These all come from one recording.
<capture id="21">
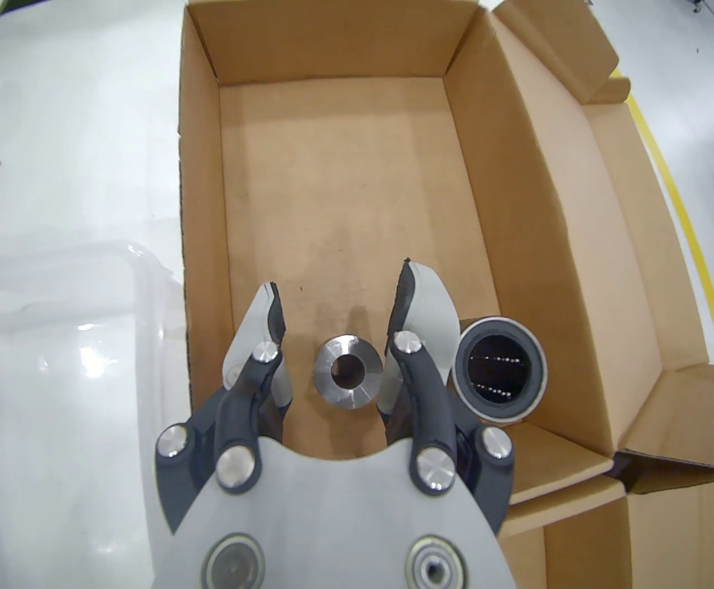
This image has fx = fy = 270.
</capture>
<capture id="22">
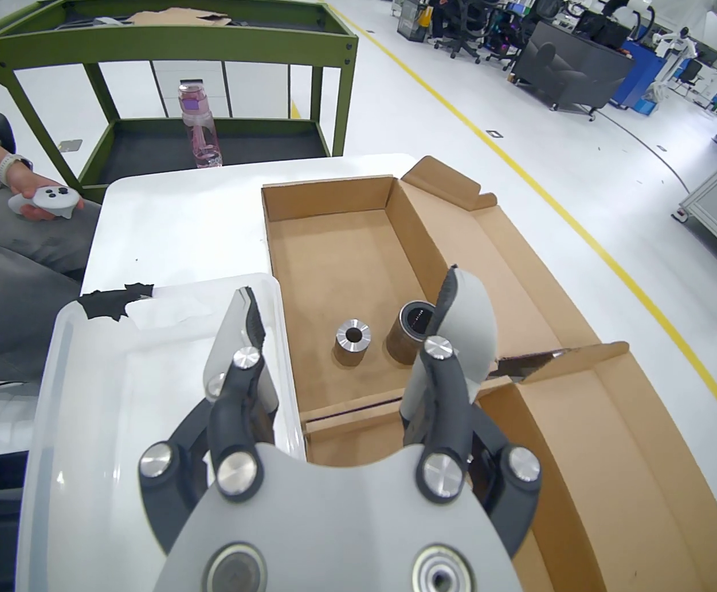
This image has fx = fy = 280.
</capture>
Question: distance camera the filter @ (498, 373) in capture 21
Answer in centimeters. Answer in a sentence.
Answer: The filter @ (498, 373) in capture 21 has a depth from the camera of 13.7 cm.

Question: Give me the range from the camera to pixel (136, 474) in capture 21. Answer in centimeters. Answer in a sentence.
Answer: The camera sees pixel (136, 474) in capture 21 at a depth of 16.9 cm.

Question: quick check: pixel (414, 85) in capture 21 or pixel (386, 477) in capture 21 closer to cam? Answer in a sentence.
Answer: For pixel (414, 85) in capture 21 versus pixel (386, 477) in capture 21, closer to the camera is pixel (386, 477) in capture 21.

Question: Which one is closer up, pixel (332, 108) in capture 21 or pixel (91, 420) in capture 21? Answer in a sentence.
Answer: Between pixel (91, 420) in capture 21 and pixel (332, 108) in capture 21, the nearer to the camera turns out to be pixel (91, 420) in capture 21.

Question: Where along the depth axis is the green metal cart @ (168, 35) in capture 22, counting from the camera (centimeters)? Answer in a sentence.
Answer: The green metal cart @ (168, 35) in capture 22 lies at roughly 41.0 cm from the camera.

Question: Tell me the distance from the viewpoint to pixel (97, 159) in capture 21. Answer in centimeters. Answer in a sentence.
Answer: Pixel (97, 159) in capture 21 has a depth from the camera of 20.5 cm.

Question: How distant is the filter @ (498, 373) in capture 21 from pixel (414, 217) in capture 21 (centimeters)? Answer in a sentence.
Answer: In the real scene, pixel (414, 217) in capture 21 and the filter @ (498, 373) in capture 21 are separated by 13.1 cm, point to point.

